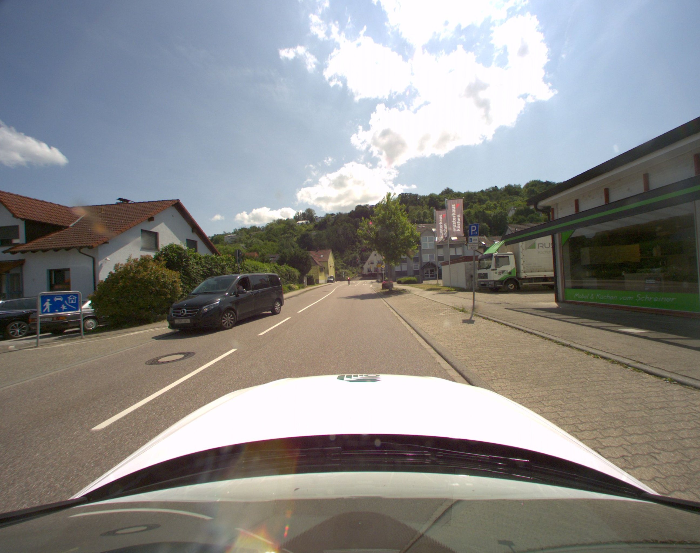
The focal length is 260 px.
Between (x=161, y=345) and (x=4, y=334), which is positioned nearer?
(x=161, y=345)

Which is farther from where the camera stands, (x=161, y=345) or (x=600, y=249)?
(x=600, y=249)

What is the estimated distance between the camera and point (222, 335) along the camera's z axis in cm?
755

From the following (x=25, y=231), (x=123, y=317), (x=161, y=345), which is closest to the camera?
(x=161, y=345)

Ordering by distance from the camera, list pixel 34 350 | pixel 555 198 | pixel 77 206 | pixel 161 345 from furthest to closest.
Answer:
pixel 77 206 > pixel 555 198 > pixel 34 350 > pixel 161 345

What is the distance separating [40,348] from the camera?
25.6 feet

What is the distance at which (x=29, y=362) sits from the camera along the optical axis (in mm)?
5963

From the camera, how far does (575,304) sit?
9.60m

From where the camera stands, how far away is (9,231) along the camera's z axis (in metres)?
15.3

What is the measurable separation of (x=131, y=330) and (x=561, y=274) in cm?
1692

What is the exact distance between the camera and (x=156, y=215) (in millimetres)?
18939

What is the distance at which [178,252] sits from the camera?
42.9 feet

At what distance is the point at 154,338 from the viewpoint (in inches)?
305

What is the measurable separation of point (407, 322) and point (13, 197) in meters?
23.7

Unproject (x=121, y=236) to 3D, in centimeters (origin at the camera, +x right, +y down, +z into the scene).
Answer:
(-1444, -235, 1622)

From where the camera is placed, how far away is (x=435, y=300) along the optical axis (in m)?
13.3

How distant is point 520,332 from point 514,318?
1539 mm

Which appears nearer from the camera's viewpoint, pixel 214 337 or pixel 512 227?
pixel 214 337

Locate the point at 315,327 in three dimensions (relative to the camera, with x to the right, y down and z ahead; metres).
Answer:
(-1.18, 1.57, 7.95)

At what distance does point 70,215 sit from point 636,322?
28.9 m

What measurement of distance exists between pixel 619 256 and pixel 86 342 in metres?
18.4

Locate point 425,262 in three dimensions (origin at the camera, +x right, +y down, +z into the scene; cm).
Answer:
(1460, -261, 5417)

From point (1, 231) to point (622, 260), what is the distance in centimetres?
3148
